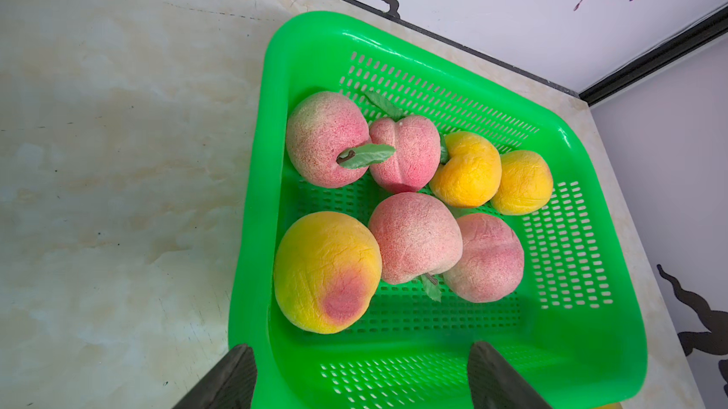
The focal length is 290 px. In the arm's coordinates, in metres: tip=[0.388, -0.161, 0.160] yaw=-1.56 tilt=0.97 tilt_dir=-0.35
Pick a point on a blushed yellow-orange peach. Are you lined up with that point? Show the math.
Blushed yellow-orange peach: pixel (327, 257)
Going straight down, the gripper lands at: (269, 347)
Gap right in the image ≈ 0.012 m
Gap up in the image ≈ 0.047 m
Image right, in the arm's axes = (cos(yaw), sin(yaw)) = (cos(-1.56), sin(-1.56)) = (0.011, -1.000)
Image up, in the arm's axes = (-sin(yaw), cos(yaw)) = (1.000, 0.011)
Move = gap right * image right + gap up * image up = 0.012 * (0.011, -1.000) + 0.047 * (1.000, 0.011) = (0.047, -0.011) m
New position = tip + move = (0.388, -0.161) + (0.047, -0.011) = (0.435, -0.172) m
Distance to move = sqrt(0.047^2 + (-0.011)^2) = 0.048 m
Lined up (within 0.02 m)? 0.048 >= 0.02, so no
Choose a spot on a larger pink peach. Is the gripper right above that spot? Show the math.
Larger pink peach: pixel (327, 126)
Going straight down, the gripper lands at: (269, 347)
Gap right in the image ≈ 0.009 m
Gap up in the image ≈ 0.136 m
Image right, in the arm's axes = (cos(yaw), sin(yaw)) = (cos(-1.56), sin(-1.56)) = (0.011, -1.000)
Image up, in the arm's axes = (-sin(yaw), cos(yaw)) = (1.000, 0.011)
Move = gap right * image right + gap up * image up = 0.009 * (0.011, -1.000) + 0.136 * (1.000, 0.011) = (0.136, -0.008) m
New position = tip + move = (0.388, -0.161) + (0.136, -0.008) = (0.524, -0.169) m
Distance to move = sqrt(0.136^2 + (-0.008)^2) = 0.136 m
Lined up (within 0.02 m)? 0.136 >= 0.02, so no
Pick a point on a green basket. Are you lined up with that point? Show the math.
Green basket: pixel (362, 394)
Going straight down, the gripper lands at: (269, 347)
Gap right in the image ≈ 0.042 m
Gap up in the image ≈ -0.023 m
Image right, in the arm's axes = (cos(yaw), sin(yaw)) = (cos(-1.56), sin(-1.56)) = (0.011, -1.000)
Image up, in the arm's axes = (-sin(yaw), cos(yaw)) = (1.000, 0.011)
Move = gap right * image right + gap up * image up = 0.042 * (0.011, -1.000) + (-0.023) * (1.000, 0.011) = (-0.023, -0.042) m
New position = tip + move = (0.388, -0.161) + (-0.023, -0.042) = (0.365, -0.203) m
Distance to move = sqrt((-0.023)^2 + (-0.042)^2) = 0.048 m
Lined up (within 0.02 m)? 0.048 >= 0.02, so no
